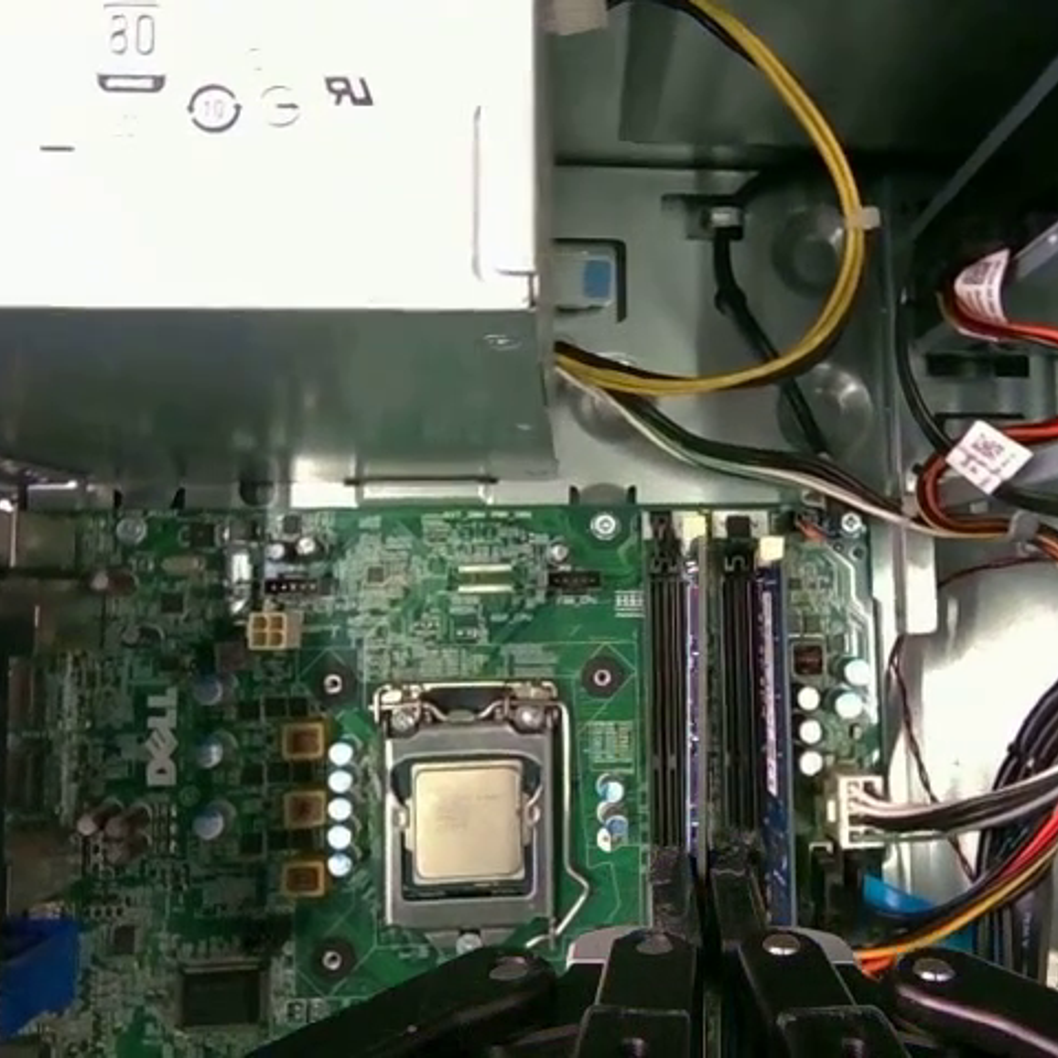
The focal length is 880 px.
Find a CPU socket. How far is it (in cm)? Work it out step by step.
Location: (470, 748)
Endpoints: (469, 684), (469, 929)
Size in the image = 929 − 684 = 245 px
Actual size ≈ 6.6 cm
Depth = focal length × actual size ÷ size in the image = 880 × 6.6 ÷ 245 = 23.7 cm
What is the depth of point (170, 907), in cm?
23.4
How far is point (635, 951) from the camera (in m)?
0.11
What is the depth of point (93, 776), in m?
0.24
